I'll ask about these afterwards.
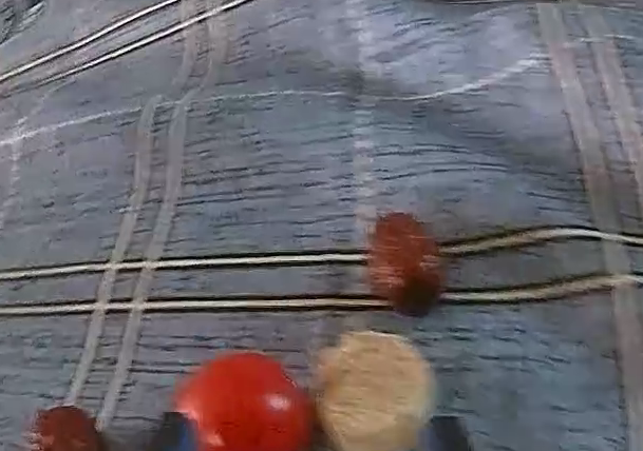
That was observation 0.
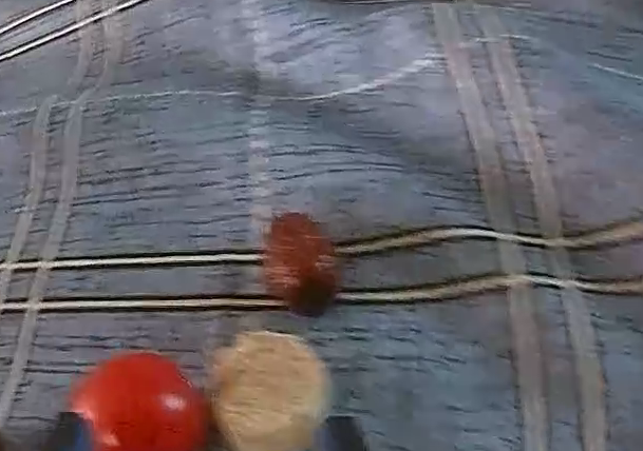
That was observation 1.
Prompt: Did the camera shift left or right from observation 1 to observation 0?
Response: left

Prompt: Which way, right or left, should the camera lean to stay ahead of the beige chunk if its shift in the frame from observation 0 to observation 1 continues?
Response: left

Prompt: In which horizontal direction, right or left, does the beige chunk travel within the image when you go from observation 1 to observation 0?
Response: right

